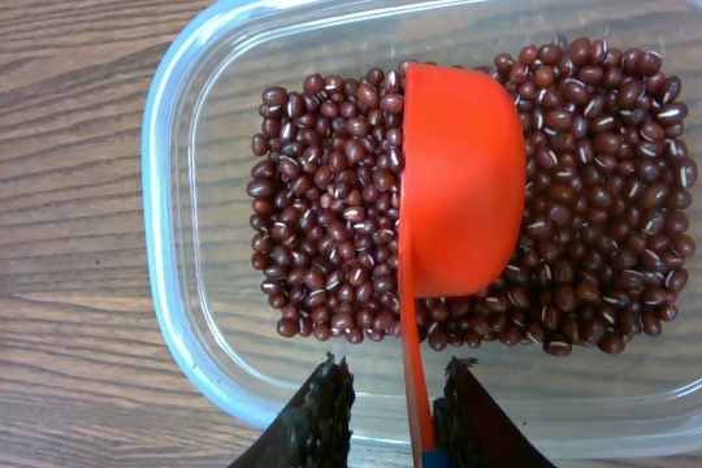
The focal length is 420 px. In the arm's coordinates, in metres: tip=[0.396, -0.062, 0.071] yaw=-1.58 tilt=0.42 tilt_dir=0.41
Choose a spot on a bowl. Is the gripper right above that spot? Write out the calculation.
Bowl: at (658, 401)
Where the gripper would land: (425, 333)
Error right in the image: about 0.084 m
Error up in the image: about -0.031 m
Image right, in the arm's axes = (cos(yaw), sin(yaw)) = (cos(-1.58), sin(-1.58)) = (-0.009, -1.000)
Image up, in the arm's axes = (-sin(yaw), cos(yaw)) = (1.000, -0.009)
Move = error right * image right + error up * image up = 0.084 * (-0.009, -1.000) + (-0.031) * (1.000, -0.009) = (-0.032, -0.084) m
Goal = tip + move = (0.396, -0.062) + (-0.032, -0.084) = (0.364, -0.146) m
Length of the move = sqrt((-0.032)^2 + (-0.084)^2) = 0.090 m
Lined up (within 0.02 m)? 0.090 >= 0.02, so no
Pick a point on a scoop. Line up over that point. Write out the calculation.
Scoop: at (462, 183)
Where the gripper would land: (425, 333)
Error right in the image: about 0.014 m
Error up in the image: about 0.045 m
Image right, in the arm's axes = (cos(yaw), sin(yaw)) = (cos(-1.58), sin(-1.58)) = (-0.009, -1.000)
Image up, in the arm's axes = (-sin(yaw), cos(yaw)) = (1.000, -0.009)
Move = error right * image right + error up * image up = 0.014 * (-0.009, -1.000) + 0.045 * (1.000, -0.009) = (0.045, -0.014) m
Goal = tip + move = (0.396, -0.062) + (0.045, -0.014) = (0.441, -0.076) m
Length of the move = sqrt(0.045^2 + (-0.014)^2) = 0.047 m
Lined up to begin with (within 0.02 m)? 0.047 >= 0.02, so no
